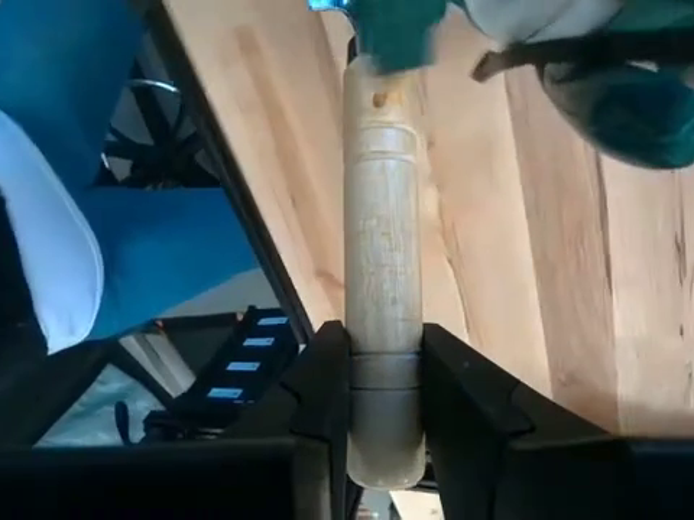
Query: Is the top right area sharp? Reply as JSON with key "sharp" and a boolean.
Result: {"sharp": false}
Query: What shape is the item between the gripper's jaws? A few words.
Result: A long cylinder, rounded at the end
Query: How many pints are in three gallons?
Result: There are 24 pints in three gallons.
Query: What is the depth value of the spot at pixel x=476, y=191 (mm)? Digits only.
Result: 295
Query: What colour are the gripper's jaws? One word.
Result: Black
